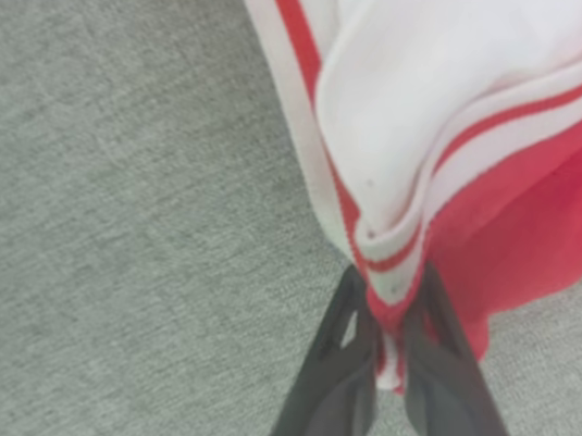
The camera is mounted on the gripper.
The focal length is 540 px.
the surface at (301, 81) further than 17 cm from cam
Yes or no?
No

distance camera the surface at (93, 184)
12.5 cm

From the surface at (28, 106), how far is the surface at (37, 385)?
6.5 cm

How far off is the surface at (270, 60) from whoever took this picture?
11.4 cm

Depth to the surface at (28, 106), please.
12.2 cm

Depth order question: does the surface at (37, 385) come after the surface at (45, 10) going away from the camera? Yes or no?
Yes

